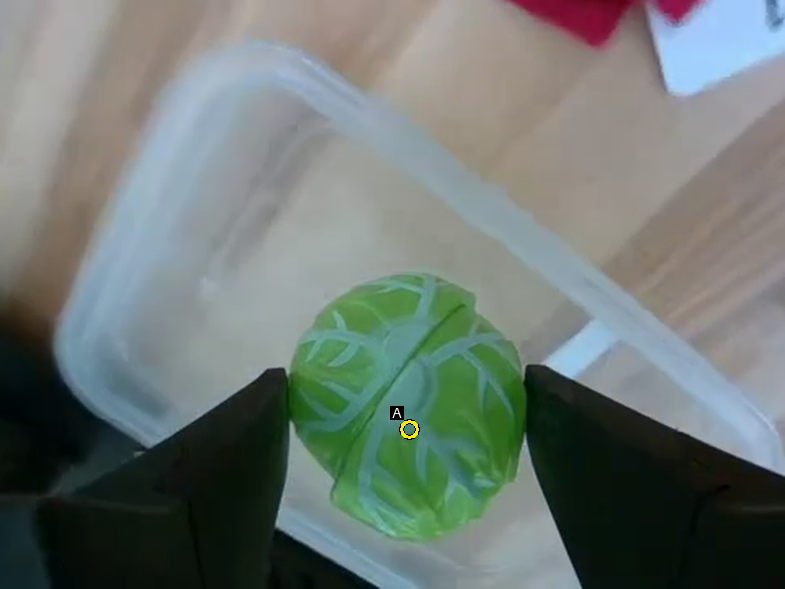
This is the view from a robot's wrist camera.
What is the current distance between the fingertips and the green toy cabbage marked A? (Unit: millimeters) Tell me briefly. 16 mm, roughly.
